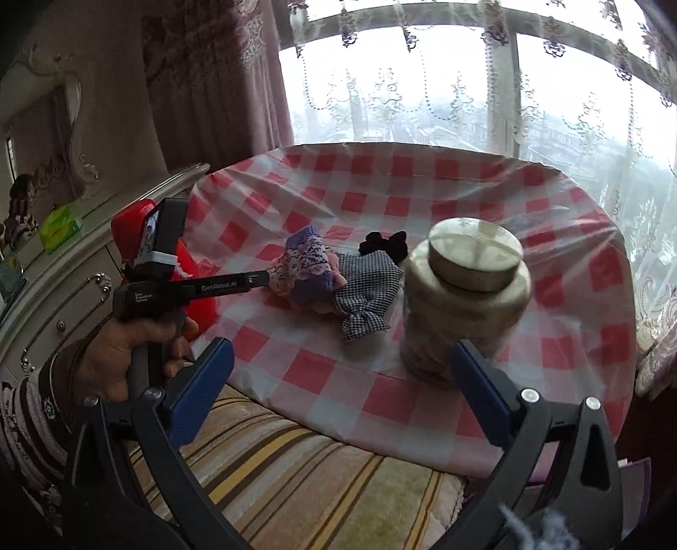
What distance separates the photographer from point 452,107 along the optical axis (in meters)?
0.53

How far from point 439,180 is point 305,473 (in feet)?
2.03

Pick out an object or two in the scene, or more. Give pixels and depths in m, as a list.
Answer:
- jar [461, 296]: 0.204 m

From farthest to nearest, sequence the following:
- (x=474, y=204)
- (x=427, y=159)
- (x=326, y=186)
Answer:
(x=326, y=186) > (x=427, y=159) > (x=474, y=204)

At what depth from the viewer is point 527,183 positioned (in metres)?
0.47

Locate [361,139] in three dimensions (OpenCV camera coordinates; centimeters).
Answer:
(6.1, -36.9, 71.4)

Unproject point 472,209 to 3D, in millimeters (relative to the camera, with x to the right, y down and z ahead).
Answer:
(296, -123, 529)

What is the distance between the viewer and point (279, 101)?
683 mm

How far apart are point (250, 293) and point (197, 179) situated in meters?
0.40

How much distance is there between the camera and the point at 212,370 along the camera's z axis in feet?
0.30

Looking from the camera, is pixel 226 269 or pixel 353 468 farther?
pixel 226 269

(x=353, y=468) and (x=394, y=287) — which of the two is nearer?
(x=353, y=468)

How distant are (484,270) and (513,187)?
44.7cm

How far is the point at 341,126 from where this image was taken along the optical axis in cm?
73.0

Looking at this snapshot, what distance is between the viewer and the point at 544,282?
33.7 cm

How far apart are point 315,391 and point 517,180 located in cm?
59.3

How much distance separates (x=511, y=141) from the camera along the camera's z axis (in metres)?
0.54

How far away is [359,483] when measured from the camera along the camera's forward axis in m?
0.17
